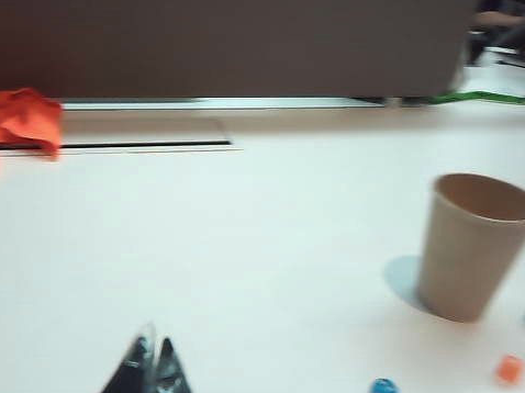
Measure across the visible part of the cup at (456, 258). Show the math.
Real size ≈ 11.3 cm
Opposite edges: (427, 311), (499, 180)
Size in pixels = √((499 - 427)² + (311 - 180)²) = 149 px
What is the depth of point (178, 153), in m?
0.60
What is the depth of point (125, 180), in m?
0.53
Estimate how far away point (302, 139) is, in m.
0.67
